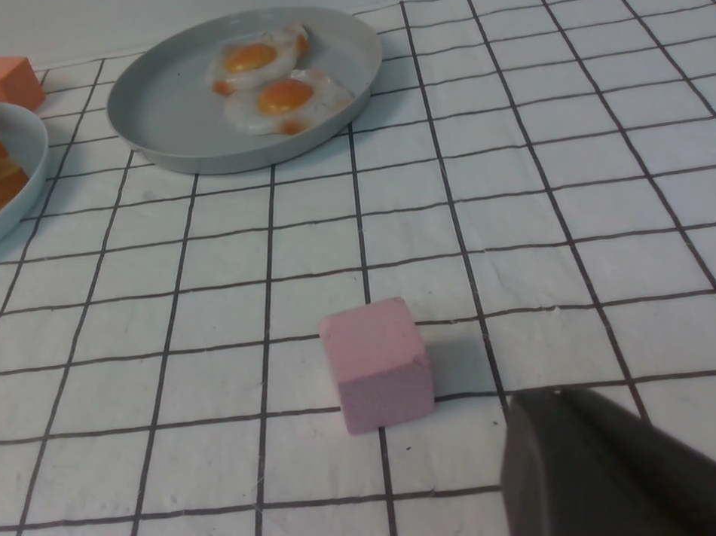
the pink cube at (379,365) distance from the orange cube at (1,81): 38.1 cm.
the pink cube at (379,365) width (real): 3.5 cm.
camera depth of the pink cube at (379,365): 24.6 cm.
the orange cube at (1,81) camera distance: 49.1 cm.
